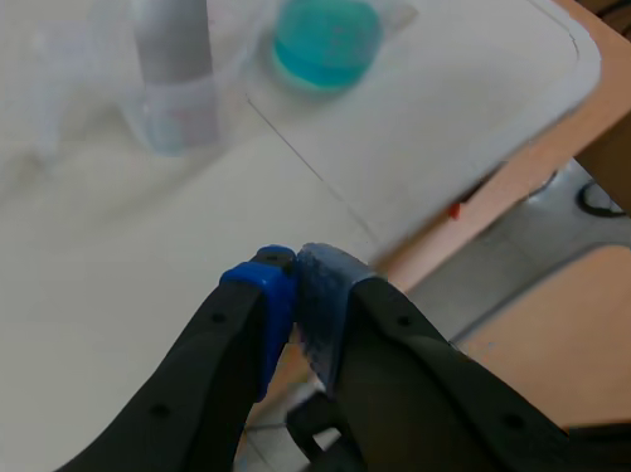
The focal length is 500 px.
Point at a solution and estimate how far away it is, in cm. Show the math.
Location: (324, 40)
Endpoints: (275, 32), (375, 53)
Apparent size = √((375 - 275)² + (53 - 32)²) = 102 px
Real size ≈ 7.1 cm
Distance = focal length · real size / apparent size = 500 · 7.1 / 102 = 34.8 cm
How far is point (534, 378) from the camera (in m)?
0.538
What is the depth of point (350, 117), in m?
0.346
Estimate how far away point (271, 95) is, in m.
0.348
